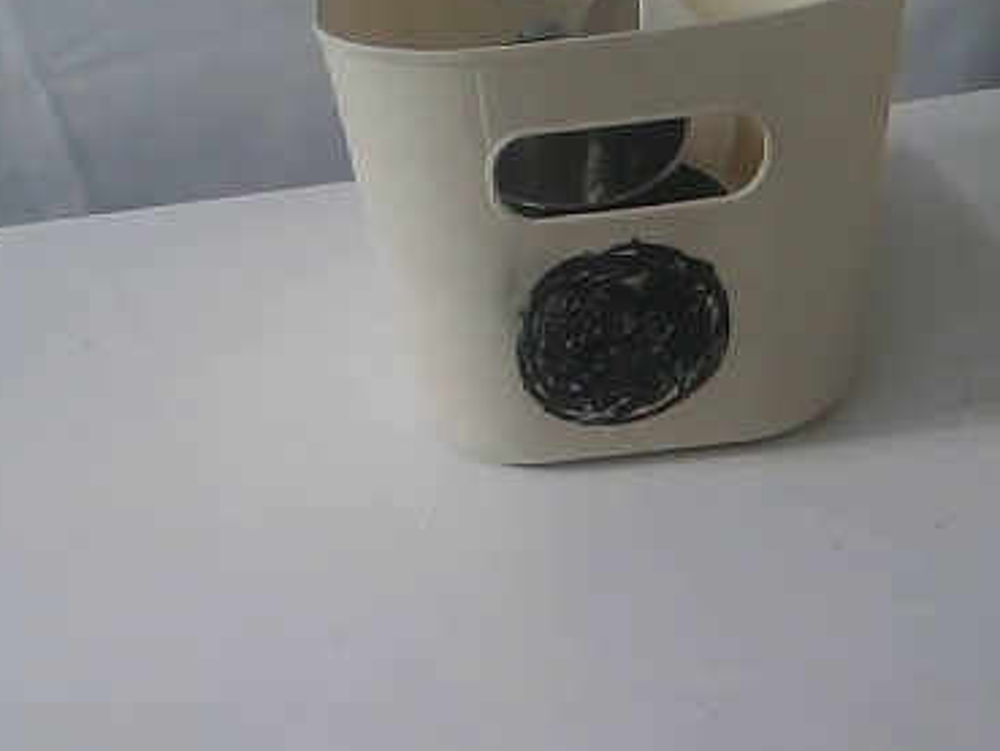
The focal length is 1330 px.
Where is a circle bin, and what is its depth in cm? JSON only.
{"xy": [649, 323], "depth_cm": 38.6}
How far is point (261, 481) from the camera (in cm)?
45.8
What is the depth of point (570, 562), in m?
0.40
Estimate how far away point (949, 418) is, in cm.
44.0
